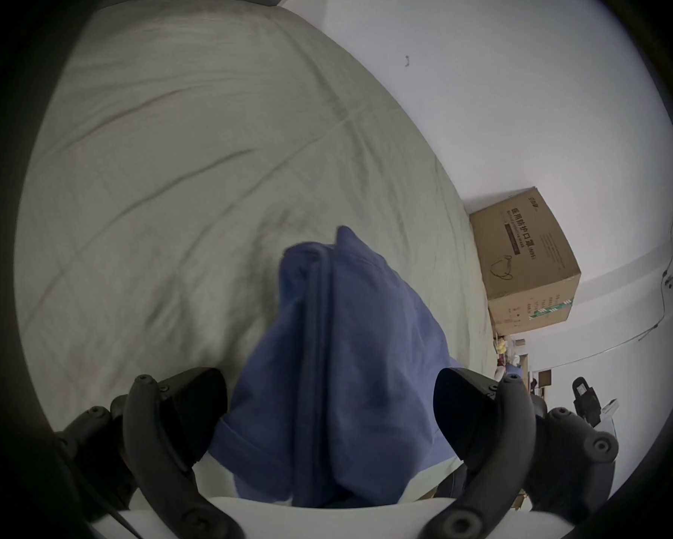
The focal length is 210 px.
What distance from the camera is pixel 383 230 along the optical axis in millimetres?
229

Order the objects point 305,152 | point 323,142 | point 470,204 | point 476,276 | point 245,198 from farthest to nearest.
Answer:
point 470,204, point 476,276, point 323,142, point 305,152, point 245,198

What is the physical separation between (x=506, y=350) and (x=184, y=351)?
1.507 m

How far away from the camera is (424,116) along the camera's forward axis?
75.8 centimetres

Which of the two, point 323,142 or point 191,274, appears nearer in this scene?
point 191,274

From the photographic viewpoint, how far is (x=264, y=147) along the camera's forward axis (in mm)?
140

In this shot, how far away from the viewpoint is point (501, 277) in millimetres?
800

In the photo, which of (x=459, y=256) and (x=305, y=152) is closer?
(x=305, y=152)

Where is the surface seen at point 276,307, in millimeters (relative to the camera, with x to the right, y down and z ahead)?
(-34, 22, 116)

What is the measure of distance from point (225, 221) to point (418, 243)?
26.3 cm

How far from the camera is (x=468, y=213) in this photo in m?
1.127

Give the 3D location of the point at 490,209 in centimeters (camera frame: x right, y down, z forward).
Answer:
(91.9, -35.6, 102.2)

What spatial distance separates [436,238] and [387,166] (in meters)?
0.171

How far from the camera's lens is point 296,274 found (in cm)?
11.0

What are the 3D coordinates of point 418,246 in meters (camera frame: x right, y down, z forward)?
(0.120, -0.034, 0.295)

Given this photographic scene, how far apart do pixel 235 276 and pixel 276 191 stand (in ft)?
0.227

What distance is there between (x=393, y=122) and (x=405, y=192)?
30.7 centimetres

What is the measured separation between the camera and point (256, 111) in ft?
0.468

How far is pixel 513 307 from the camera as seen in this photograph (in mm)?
778

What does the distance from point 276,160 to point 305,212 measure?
1.86 inches

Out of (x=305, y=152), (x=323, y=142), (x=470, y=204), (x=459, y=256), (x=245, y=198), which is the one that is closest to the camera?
(x=245, y=198)

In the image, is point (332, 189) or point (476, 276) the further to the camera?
point (476, 276)

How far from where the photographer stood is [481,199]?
1023mm
